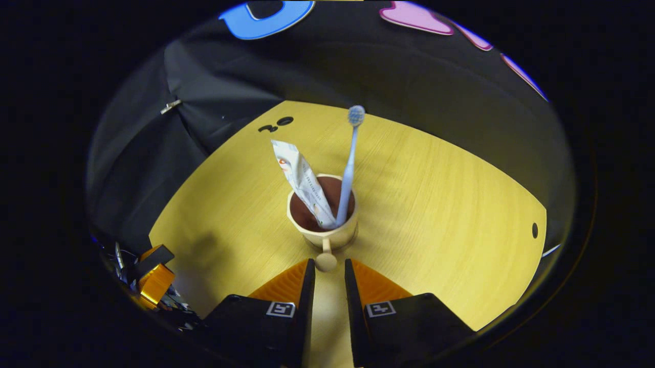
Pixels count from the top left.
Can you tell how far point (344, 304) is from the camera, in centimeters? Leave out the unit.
19.3
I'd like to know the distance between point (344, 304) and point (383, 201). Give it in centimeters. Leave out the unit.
21.4
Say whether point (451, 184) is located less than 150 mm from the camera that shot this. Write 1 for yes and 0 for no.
0
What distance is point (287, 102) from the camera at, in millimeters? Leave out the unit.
574
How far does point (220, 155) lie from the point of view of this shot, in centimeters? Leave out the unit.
45.5
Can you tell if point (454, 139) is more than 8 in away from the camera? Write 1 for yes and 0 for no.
1
